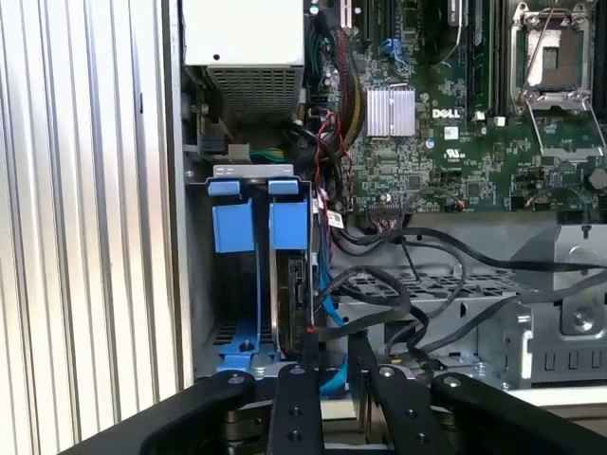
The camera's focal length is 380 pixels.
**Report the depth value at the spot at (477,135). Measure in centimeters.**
Close to 35.2 centimeters.

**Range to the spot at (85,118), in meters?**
Maybe 0.345 meters.

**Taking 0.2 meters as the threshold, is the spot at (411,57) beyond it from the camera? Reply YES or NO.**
YES

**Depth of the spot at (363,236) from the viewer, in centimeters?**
35.5 centimeters or so.

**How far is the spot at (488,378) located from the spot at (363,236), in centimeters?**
15.7 centimeters

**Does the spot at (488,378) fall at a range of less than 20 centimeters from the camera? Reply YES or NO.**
NO

